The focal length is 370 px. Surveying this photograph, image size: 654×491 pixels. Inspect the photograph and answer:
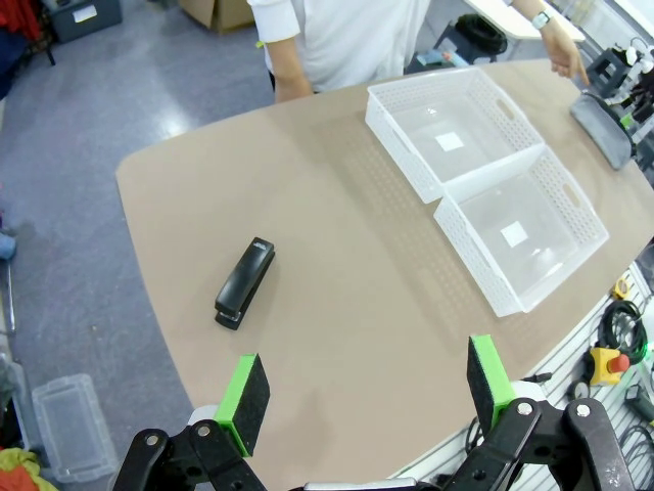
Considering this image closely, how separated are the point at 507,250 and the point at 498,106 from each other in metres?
0.30

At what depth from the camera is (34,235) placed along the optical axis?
1342 mm

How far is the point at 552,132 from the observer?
0.74 meters

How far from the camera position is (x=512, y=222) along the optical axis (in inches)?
23.65

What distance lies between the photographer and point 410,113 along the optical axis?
2.171 ft

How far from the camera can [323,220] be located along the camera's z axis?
54.4 centimetres

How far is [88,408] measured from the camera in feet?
3.63

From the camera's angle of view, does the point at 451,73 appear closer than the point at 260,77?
Yes

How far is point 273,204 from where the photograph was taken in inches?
21.36

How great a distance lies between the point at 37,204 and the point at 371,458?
1.85 meters

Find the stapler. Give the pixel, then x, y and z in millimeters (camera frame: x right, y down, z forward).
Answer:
(245, 282), at (-100, 37, 435)

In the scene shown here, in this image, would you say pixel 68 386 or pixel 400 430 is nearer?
pixel 400 430

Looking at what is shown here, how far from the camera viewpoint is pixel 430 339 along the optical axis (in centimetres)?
49.7

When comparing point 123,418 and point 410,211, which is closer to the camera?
point 410,211

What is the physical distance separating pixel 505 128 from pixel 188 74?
182.9 centimetres

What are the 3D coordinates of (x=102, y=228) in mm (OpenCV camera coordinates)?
(-995, -101, 1421)

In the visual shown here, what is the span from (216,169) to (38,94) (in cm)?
218.9

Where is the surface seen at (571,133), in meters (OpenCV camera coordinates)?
(0.606, -0.295, 0.755)
